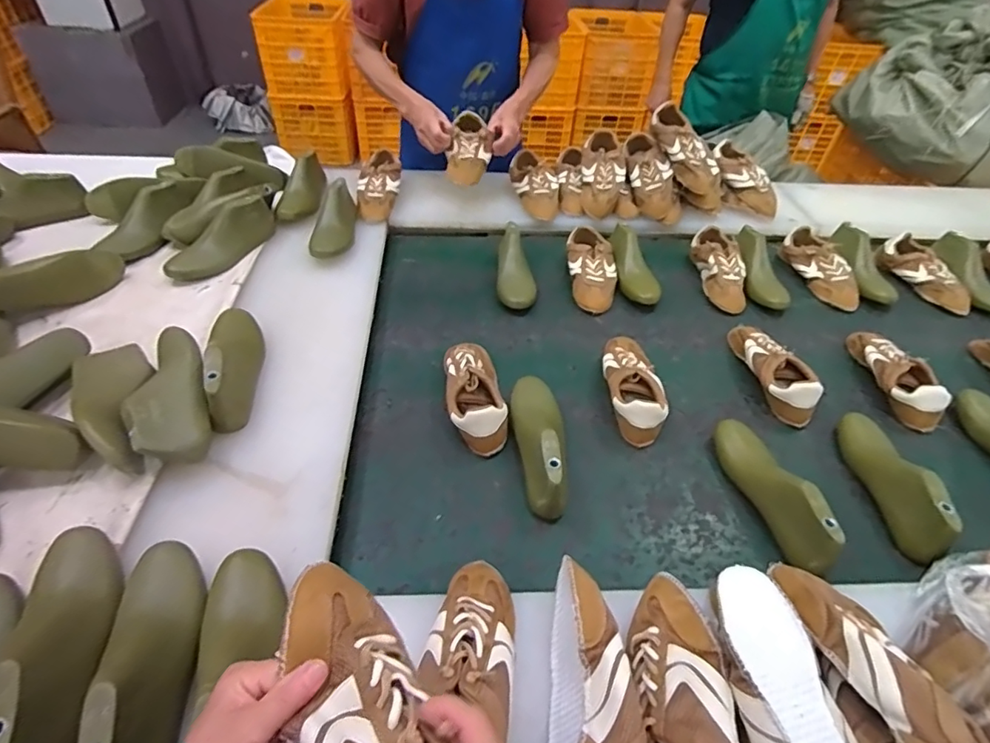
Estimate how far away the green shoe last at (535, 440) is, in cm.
75.7
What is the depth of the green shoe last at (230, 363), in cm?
76.5
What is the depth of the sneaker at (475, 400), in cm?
82.4
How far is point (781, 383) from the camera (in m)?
0.875
